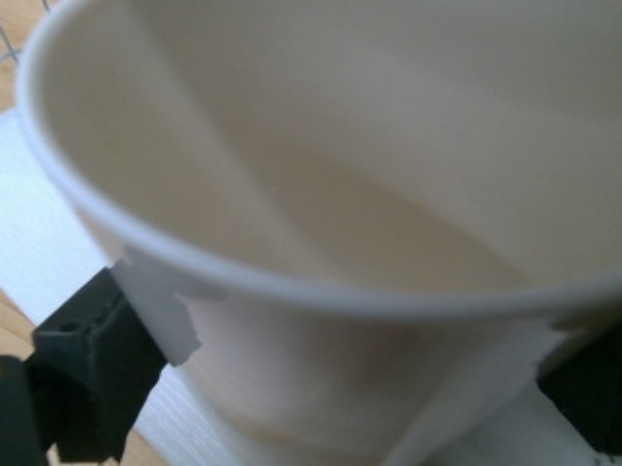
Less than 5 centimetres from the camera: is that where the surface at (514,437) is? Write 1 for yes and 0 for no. 0
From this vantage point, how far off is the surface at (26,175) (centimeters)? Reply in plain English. Seen from the camera, the surface at (26,175) lies at a depth of 17.7 centimetres.
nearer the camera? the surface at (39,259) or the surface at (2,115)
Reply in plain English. Of the surface at (39,259) and the surface at (2,115), the camera is closer to the surface at (39,259).
